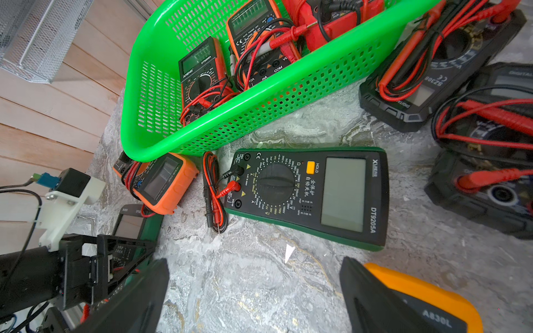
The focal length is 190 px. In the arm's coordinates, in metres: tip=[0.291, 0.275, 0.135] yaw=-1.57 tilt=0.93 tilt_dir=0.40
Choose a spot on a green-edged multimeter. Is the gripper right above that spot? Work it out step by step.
Green-edged multimeter: at (306, 196)
Where the gripper would land: (311, 256)
Gap right in the picture ≈ 0.005 m (measured in the arm's xy plane; from this camera angle, the point appears left of the landing spot)
Gap up in the picture ≈ 0.054 m
Picture right, in the arm's axes = (cos(yaw), sin(yaw)) = (cos(-1.57), sin(-1.57)) = (0.001, -1.000)
Picture up, in the arm's axes = (-sin(yaw), cos(yaw)) = (1.000, 0.001)
Move = gap right * picture right + gap up * picture up = 0.005 * (0.001, -1.000) + 0.054 * (1.000, 0.001) = (0.054, -0.005) m
New position = tip + move = (0.291, 0.275) + (0.054, -0.005) = (0.345, 0.270) m
Distance to move = sqrt(0.054^2 + (-0.005)^2) = 0.054 m
Lined up (within 0.02 m)? 0.054 >= 0.02, so no
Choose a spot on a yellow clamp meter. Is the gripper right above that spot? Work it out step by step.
Yellow clamp meter: at (418, 296)
Where the gripper would land: (311, 256)
Gap right in the picture ≈ 0.079 m
Gap up in the picture ≈ -0.019 m
Picture right, in the arm's axes = (cos(yaw), sin(yaw)) = (cos(-1.57), sin(-1.57)) = (0.001, -1.000)
Picture up, in the arm's axes = (-sin(yaw), cos(yaw)) = (1.000, 0.001)
Move = gap right * picture right + gap up * picture up = 0.079 * (0.001, -1.000) + (-0.019) * (1.000, 0.001) = (-0.019, -0.079) m
New position = tip + move = (0.291, 0.275) + (-0.019, -0.079) = (0.272, 0.196) m
Distance to move = sqrt((-0.019)^2 + (-0.079)^2) = 0.081 m
Lined up (within 0.02 m)? 0.081 >= 0.02, so no
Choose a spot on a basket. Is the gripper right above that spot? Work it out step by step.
Basket: at (259, 95)
Where the gripper would land: (311, 256)
Gap right in the picture ≈ -0.012 m
Gap up in the picture ≈ 0.127 m
Picture right, in the arm's axes = (cos(yaw), sin(yaw)) = (cos(-1.57), sin(-1.57)) = (0.001, -1.000)
Picture up, in the arm's axes = (-sin(yaw), cos(yaw)) = (1.000, 0.001)
Move = gap right * picture right + gap up * picture up = -0.012 * (0.001, -1.000) + 0.127 * (1.000, 0.001) = (0.127, 0.012) m
New position = tip + move = (0.291, 0.275) + (0.127, 0.012) = (0.418, 0.287) m
Distance to move = sqrt(0.127^2 + 0.012^2) = 0.128 m
Lined up (within 0.02 m)? 0.128 >= 0.02, so no
